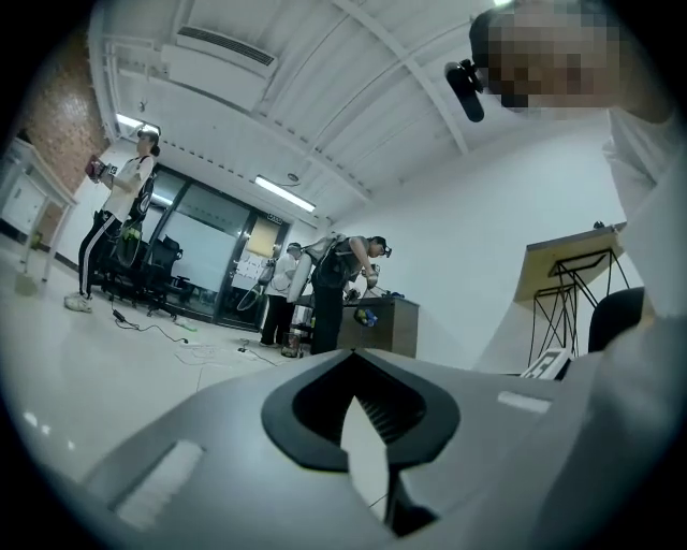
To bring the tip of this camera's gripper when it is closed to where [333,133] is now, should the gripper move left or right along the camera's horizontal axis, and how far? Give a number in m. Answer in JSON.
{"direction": "left", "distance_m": 0.209}

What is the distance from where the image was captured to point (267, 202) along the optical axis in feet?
10.329

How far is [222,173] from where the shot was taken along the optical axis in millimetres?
2504

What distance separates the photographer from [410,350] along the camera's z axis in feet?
4.595

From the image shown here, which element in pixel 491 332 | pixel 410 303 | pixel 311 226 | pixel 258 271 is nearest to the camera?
pixel 491 332

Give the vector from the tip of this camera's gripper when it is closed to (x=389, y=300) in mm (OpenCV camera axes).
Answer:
(359, 190, 1278)

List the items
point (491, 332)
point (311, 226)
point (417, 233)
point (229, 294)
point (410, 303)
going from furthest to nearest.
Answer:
point (311, 226) → point (229, 294) → point (417, 233) → point (410, 303) → point (491, 332)

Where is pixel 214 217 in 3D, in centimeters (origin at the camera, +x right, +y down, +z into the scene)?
(-266.7, -110.4, 262.9)

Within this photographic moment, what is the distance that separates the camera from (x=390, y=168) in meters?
2.322

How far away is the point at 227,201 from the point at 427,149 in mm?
3844

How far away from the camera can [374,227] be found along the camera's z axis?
8.442 ft

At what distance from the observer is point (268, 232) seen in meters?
3.329

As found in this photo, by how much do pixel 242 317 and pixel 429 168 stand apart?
13.506 ft

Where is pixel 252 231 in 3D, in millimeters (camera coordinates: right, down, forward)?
(-2004, -873, 3110)

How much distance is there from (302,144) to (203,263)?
105.01 inches

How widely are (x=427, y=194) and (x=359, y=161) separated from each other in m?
1.220

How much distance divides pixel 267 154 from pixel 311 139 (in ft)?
2.873

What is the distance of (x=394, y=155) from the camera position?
2093 millimetres

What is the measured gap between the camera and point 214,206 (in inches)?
104.04

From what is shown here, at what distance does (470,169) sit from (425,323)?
195.0 cm

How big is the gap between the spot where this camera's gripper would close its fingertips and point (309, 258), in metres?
1.298

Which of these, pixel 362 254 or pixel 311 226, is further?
pixel 311 226

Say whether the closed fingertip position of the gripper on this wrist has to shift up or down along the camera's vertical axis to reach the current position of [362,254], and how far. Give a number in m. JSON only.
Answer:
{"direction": "up", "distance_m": 0.195}

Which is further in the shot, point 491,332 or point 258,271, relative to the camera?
point 258,271

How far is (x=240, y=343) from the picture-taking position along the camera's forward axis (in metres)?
1.621

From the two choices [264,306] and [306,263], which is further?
[264,306]

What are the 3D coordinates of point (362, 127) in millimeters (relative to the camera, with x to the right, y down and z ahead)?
(205, -1988, 1777)
